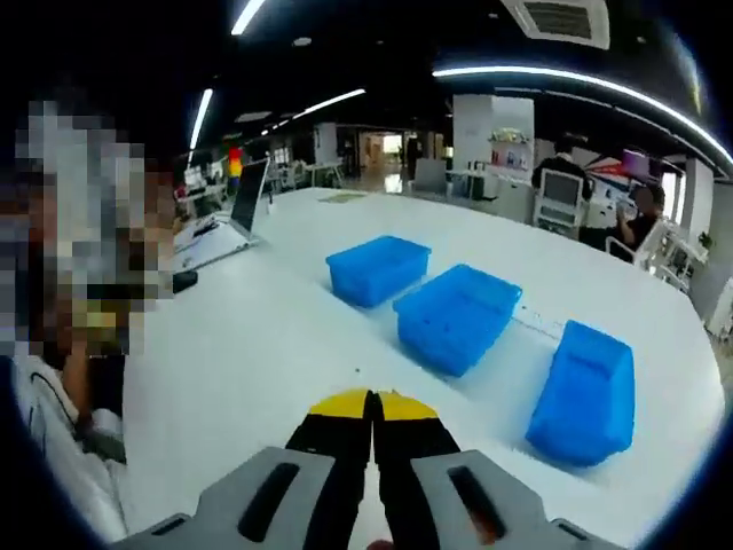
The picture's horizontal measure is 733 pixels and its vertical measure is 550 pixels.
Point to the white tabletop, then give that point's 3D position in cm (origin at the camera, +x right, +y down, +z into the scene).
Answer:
(252, 332), at (-18.5, 8.7, 33.9)

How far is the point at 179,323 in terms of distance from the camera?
35.2 centimetres

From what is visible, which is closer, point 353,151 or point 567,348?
point 567,348

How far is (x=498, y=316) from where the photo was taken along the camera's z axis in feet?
1.112

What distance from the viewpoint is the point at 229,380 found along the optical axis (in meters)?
0.254

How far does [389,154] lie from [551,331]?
5648mm

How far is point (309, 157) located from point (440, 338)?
5.822 m

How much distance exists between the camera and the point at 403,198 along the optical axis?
3.824ft

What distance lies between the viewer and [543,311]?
0.346m

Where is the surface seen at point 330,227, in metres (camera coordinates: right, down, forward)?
(-0.135, -0.163, 0.782)

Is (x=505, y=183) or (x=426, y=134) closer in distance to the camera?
(x=505, y=183)

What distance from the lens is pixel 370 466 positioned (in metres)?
0.170

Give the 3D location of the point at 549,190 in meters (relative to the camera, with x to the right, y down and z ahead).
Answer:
(1.691, -0.819, 1.748)

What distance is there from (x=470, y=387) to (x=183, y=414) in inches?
13.79

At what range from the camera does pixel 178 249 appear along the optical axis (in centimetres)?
71.7

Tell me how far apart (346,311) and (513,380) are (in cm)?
26.8

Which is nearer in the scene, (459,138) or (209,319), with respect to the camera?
(209,319)

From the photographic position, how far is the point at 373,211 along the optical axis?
3.118 feet
